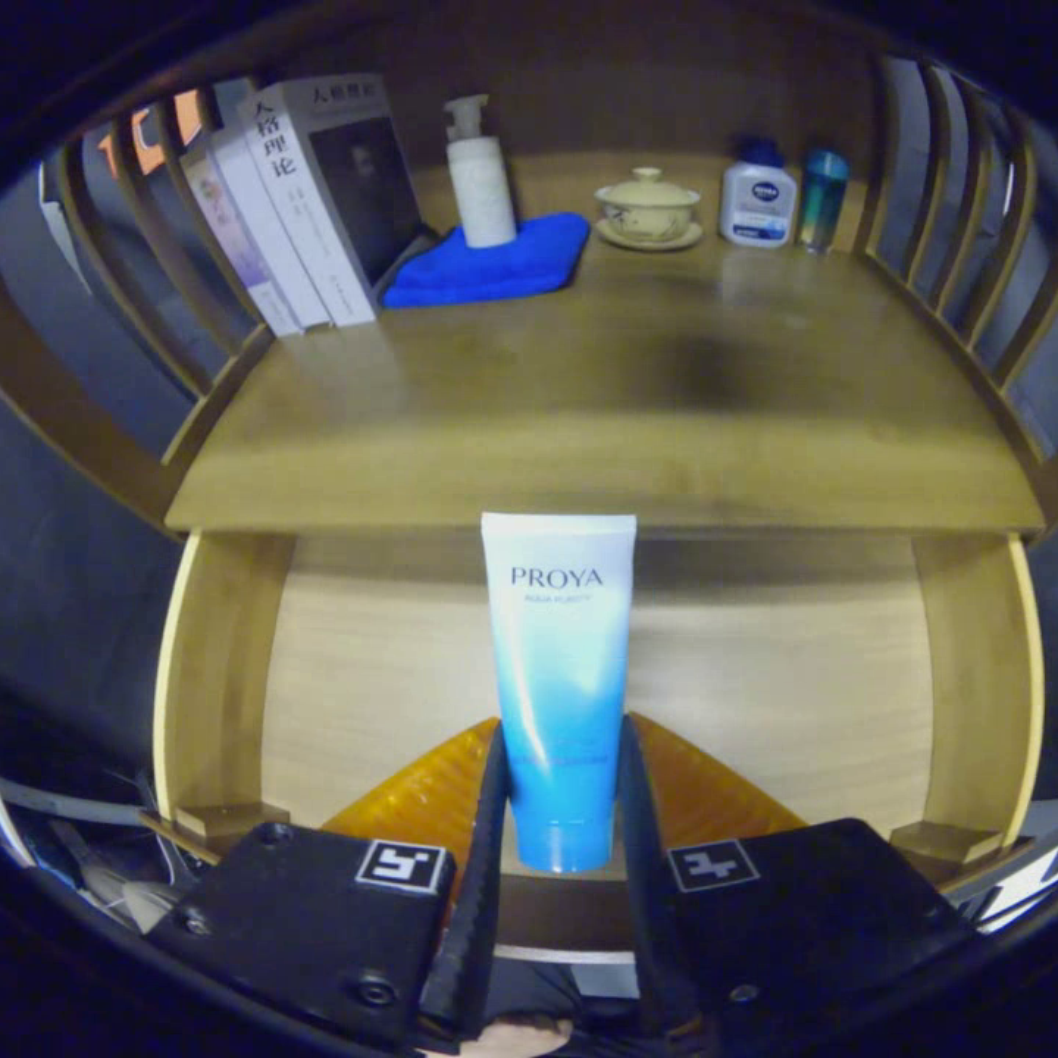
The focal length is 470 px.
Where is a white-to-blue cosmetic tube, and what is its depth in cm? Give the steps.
Location: (560, 678)
Edges: (497, 693), (625, 693)
Apparent size = 625 - 497 = 128 px
Actual size: about 3.2 cm
Depth = focal length * actual size / apparent size = 470 * 3.2 / 128 = 11.8 cm
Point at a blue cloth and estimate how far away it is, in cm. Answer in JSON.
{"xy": [492, 262], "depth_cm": 29.1}
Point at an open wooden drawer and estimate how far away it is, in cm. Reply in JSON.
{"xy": [764, 691], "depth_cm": 26.2}
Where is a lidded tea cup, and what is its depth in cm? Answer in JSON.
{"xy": [647, 206], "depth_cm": 26.4}
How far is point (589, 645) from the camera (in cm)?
11.0
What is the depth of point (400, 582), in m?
0.323
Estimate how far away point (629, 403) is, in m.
0.227
